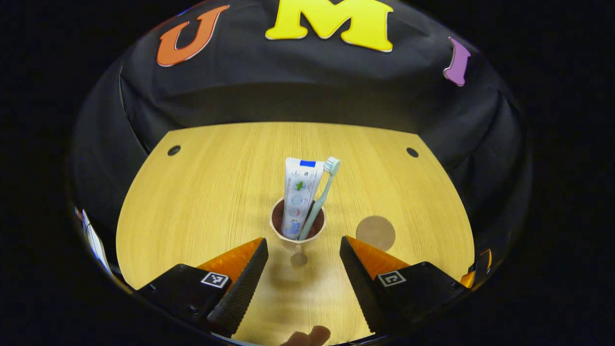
**Question:** From this vantage point, how far off is the spot at pixel 284,252? Tell me briefly.
**Answer:** Roughly 22.7 cm from the viewpoint.

**Question:** Checking: how far is the spot at pixel 406,123 from my camera right now? Tell me briefly.
**Answer:** Close to 45.7 cm.

**Question:** Quick one: depth of the spot at pixel 209,242? Tell me briefly.
**Answer:** That's 21.6 cm.

**Question:** How far is the spot at pixel 406,123 to the spot at pixel 284,252? Tell me briefly.
**Answer:** Straight line: 58.0 cm.

**Question:** Which one's nearer, the spot at pixel 219,100 or the spot at pixel 186,253? Tell me briefly.
**Answer:** That would be the spot at pixel 186,253.

